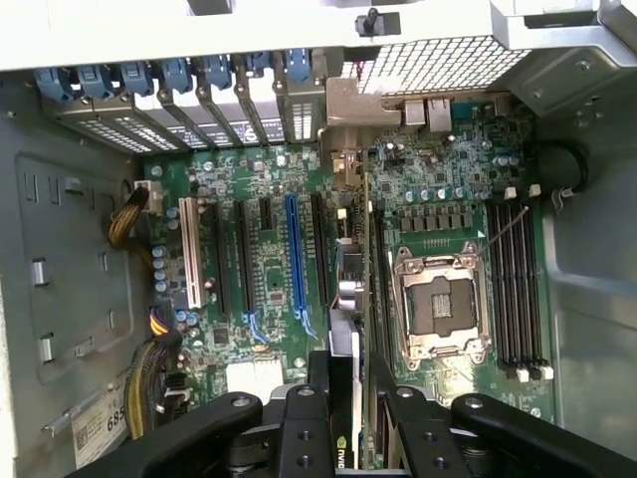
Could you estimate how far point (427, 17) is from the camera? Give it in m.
0.169
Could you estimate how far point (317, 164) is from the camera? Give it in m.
0.316
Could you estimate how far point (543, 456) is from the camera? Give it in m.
0.092
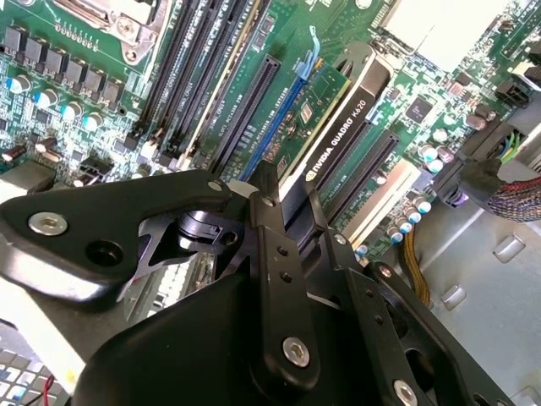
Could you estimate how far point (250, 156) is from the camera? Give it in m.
0.204
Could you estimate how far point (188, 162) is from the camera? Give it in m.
0.187
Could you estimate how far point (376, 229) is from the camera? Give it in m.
0.225
